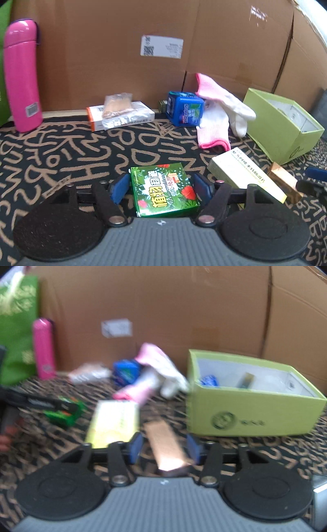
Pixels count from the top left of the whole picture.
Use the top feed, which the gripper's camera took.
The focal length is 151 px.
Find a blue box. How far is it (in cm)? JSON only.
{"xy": [184, 111], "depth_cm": 26.0}
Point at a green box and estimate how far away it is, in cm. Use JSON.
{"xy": [165, 194], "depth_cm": 12.1}
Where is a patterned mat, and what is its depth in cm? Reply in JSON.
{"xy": [82, 153], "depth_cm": 18.8}
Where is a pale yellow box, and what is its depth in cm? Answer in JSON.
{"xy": [243, 174], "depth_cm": 17.3}
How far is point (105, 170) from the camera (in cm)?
17.5
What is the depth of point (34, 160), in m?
0.157
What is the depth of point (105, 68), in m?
0.249
